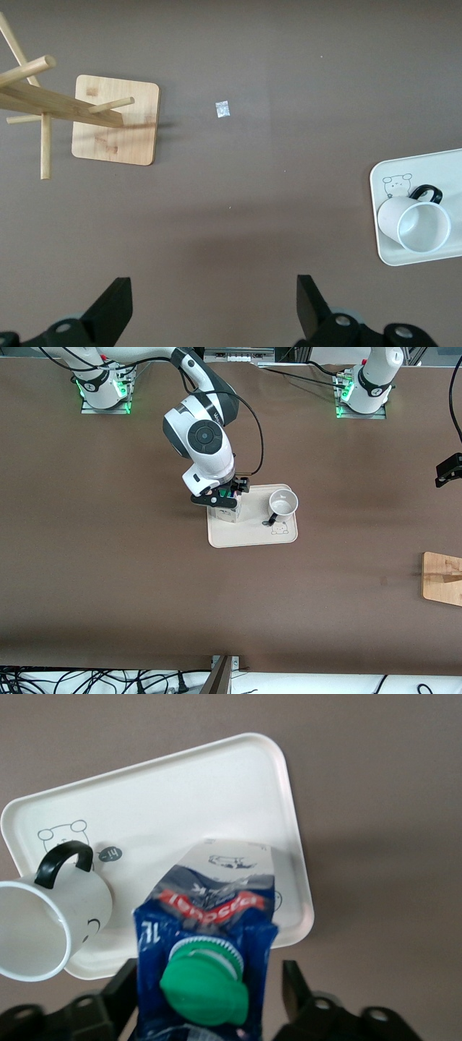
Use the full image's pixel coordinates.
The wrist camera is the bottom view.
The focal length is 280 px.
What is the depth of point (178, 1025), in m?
0.113
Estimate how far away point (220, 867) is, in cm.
21.0
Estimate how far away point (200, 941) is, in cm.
11.0
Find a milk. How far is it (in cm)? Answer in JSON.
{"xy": [209, 903], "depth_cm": 14.9}
